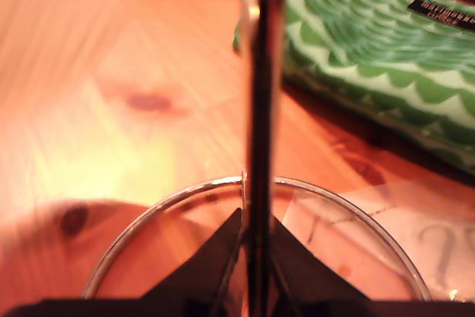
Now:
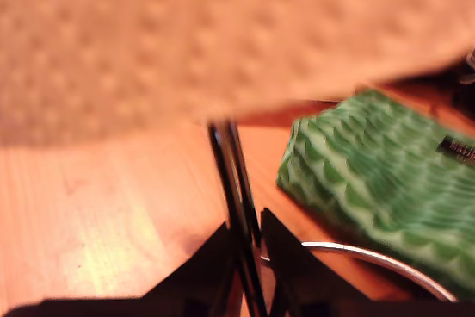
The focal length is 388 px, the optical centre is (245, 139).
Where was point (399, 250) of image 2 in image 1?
[353, 81]
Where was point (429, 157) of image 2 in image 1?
[398, 14]
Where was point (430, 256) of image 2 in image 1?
[385, 84]
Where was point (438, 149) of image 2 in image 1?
[408, 8]
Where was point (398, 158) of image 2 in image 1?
[365, 15]
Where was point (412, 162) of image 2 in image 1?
[379, 18]
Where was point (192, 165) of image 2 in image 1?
[141, 31]
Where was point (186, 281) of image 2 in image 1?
on the gripper
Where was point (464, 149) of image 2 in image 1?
[436, 7]
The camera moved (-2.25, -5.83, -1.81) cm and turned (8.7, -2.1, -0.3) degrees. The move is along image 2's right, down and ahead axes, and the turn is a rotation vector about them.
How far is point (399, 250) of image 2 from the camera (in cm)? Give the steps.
Same point in image 1: (353, 81)
Lens distortion: small
Corrected for the turn = (353, 81) rotated by (-8.7, 2.1, 0.3) degrees = (367, 141)
Parallax in y = 141 - 250 = -109 px
Pixels from centre = 141 - 139 = 2 px
Depth = (focal length * move down - pixels from centre * move ahead) / parallax = (388 * (-5.83) - 2 * (-1.81)) / (-109) = (-2262.04 - (-3.62)) / (-109) = -2258.42 / (-109) = 20.7 cm
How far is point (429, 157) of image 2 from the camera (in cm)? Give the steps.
Same point in image 1: (398, 14)
Lens distortion: small
Corrected for the turn = (398, 14) rotated by (-8.7, 2.1, 0.3) degrees = (409, 76)
Parallax in y = 76 - 157 = -81 px
Pixels from centre = 76 - 139 = -63 px
Depth = (focal length * move down - pixels from centre * move ahead) / parallax = (388 * (-5.83) - (-63) * (-1.81)) / (-81) = (-2262.04 - 114.03) / (-81) = -2376.07 / (-81) = 29.3 cm
